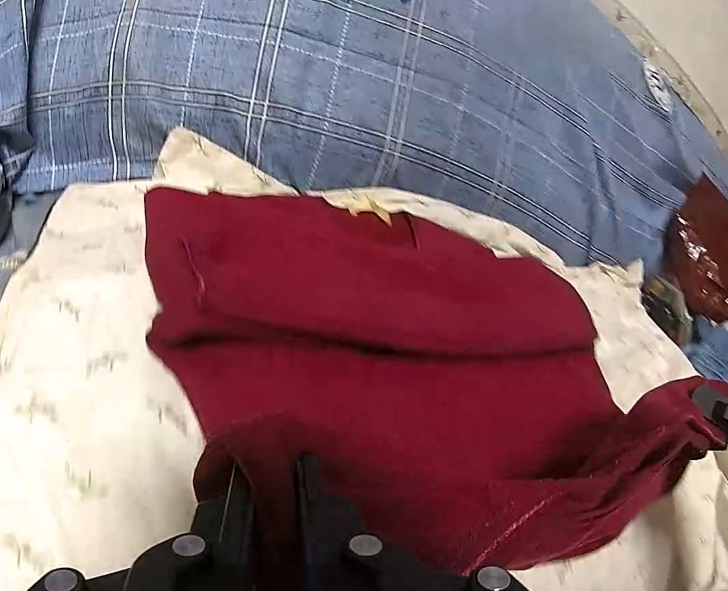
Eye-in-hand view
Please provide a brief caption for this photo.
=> Gripper handling dark red cloth
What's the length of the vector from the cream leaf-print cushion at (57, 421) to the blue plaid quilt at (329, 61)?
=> 0.417 meters.
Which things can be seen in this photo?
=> The photo shows a dark red cloth item, a cream printed fabric surface, blue plaid fabric, a small yellowish pointed item, a shiny reddish item at the right, and black gripper parts.
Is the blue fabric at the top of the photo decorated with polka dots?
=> No, the blue fabric has a plaid pattern of crossing lines rather than polka dots.
